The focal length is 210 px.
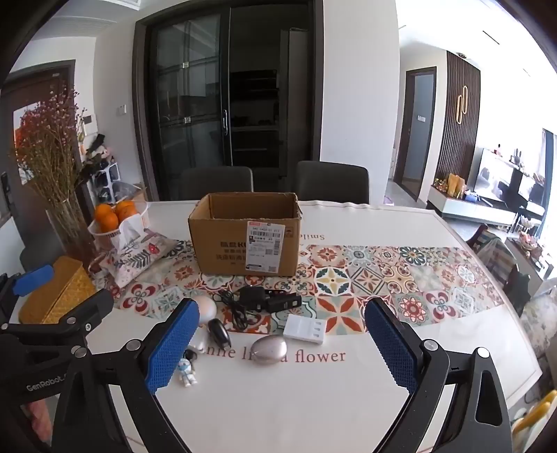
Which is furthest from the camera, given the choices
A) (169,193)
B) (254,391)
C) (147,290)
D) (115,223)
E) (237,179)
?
(169,193)

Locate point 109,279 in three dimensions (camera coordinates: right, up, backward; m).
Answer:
(-0.497, -0.113, -0.468)

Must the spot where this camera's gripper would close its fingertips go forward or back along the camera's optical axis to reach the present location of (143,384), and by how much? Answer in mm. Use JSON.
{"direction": "back", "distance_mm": 82}

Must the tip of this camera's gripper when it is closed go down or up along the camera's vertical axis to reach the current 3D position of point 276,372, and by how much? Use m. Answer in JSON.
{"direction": "down", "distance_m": 0.188}

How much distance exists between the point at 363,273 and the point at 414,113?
3.96 m

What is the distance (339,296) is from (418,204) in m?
3.02

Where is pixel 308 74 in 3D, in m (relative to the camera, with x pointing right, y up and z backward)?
(0.220, 1.320, -1.333)

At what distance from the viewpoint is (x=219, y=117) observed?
1.48 metres

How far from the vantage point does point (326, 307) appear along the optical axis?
432 millimetres

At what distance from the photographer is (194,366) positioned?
1.023 feet

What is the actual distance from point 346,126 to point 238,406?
1.69 meters

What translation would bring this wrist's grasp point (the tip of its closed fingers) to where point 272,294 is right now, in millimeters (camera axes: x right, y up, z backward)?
(-21, -77, -311)

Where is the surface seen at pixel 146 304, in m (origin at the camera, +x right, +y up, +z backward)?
(-0.318, -0.152, -0.416)

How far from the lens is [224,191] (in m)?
0.91

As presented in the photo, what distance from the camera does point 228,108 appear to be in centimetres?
143.1

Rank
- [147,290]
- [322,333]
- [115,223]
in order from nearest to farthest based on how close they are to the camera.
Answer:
[322,333]
[147,290]
[115,223]

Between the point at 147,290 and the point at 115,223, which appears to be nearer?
the point at 147,290

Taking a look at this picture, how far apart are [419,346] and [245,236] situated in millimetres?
401

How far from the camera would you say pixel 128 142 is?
145.8 cm

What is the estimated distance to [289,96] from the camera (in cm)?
148.2

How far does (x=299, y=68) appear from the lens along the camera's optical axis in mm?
1331

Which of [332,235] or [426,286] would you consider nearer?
[426,286]

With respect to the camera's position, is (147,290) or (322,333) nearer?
(322,333)

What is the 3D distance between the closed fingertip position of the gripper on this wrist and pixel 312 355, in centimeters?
27.6

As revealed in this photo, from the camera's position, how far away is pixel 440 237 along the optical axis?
65.4 centimetres

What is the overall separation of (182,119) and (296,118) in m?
0.97

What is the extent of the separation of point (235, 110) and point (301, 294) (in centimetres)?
178.1
